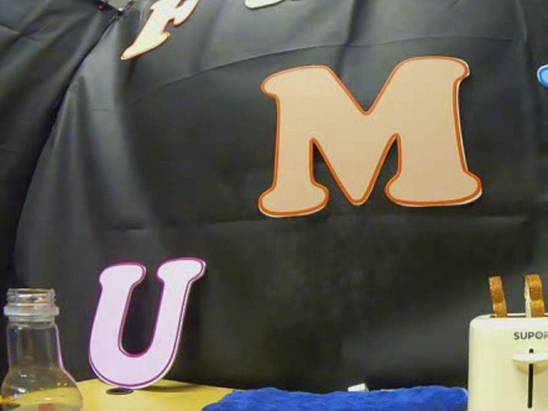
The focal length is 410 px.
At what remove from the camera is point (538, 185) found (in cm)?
53.6

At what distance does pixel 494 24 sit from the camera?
0.643 metres

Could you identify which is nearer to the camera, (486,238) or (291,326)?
(486,238)

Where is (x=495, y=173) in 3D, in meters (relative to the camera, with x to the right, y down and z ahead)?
(0.348, -0.073, 0.572)

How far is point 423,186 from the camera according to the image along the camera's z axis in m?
0.616

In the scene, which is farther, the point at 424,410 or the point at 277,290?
the point at 277,290

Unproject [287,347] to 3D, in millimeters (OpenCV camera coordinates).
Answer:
(16, 289, 686)

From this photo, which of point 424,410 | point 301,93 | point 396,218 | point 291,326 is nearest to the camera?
point 424,410

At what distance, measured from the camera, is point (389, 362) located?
0.602m

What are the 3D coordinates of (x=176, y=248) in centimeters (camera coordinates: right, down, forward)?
(-20.6, 8.9, 81.2)

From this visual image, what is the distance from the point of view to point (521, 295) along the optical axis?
1.678 ft

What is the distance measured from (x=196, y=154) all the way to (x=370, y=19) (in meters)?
0.472

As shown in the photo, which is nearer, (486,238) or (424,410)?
(424,410)

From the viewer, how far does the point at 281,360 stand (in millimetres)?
689

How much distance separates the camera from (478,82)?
61.9 cm

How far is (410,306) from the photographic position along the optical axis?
1.988ft

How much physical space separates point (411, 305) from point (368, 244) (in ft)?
0.450

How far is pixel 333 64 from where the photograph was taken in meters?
0.739

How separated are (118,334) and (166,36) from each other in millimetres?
839

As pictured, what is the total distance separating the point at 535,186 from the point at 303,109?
43.9 cm

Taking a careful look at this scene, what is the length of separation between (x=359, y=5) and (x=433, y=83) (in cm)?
31.4

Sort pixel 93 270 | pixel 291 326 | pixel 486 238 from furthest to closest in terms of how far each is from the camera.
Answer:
pixel 93 270, pixel 291 326, pixel 486 238

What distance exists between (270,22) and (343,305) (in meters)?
0.723
